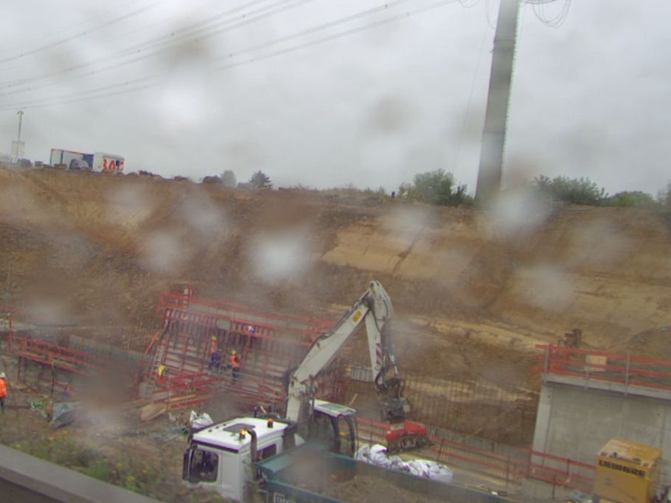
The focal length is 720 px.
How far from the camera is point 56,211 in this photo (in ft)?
233

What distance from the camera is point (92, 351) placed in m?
45.5

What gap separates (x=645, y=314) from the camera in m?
48.0

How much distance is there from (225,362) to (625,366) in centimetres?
1857

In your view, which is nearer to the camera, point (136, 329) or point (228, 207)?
point (136, 329)

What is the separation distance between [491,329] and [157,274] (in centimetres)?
2767

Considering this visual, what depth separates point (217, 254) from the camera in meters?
65.5

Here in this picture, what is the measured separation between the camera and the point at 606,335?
159 ft

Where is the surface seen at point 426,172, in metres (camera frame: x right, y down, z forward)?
(8.94, -7.77, 76.70)

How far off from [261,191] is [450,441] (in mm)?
45772

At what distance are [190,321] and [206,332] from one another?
1.21 m

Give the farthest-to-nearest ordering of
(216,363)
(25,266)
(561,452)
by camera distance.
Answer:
(25,266)
(216,363)
(561,452)

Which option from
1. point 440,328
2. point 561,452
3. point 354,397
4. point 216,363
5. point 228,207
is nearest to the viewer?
point 561,452

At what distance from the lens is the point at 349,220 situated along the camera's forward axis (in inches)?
2629

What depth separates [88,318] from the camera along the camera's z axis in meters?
56.9

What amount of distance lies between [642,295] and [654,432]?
68.2 ft

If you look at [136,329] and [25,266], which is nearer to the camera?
[136,329]

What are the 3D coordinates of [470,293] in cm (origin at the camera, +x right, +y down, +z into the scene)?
(994, 307, 5765)

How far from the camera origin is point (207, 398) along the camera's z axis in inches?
1393

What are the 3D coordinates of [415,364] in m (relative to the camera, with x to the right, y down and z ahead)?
(4.80, 6.81, 46.48)

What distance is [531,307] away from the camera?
181ft

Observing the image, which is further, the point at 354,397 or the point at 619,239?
the point at 619,239

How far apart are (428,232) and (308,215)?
11.9 m
